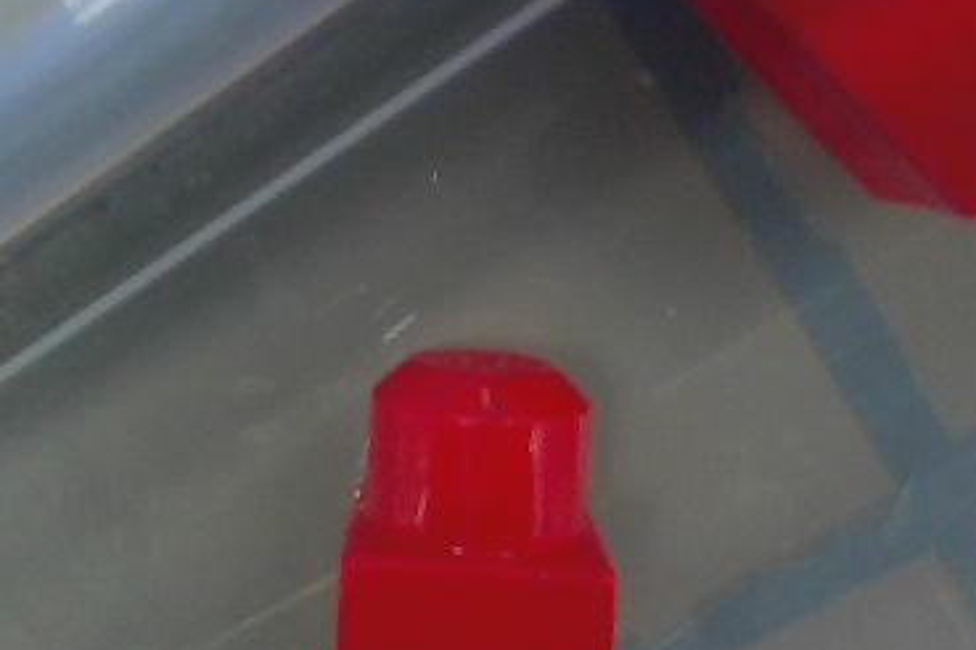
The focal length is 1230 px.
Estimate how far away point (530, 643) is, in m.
0.138
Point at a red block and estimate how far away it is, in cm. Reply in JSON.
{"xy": [472, 635], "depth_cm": 13.8}
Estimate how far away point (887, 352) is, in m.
0.165
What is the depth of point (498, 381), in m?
0.143
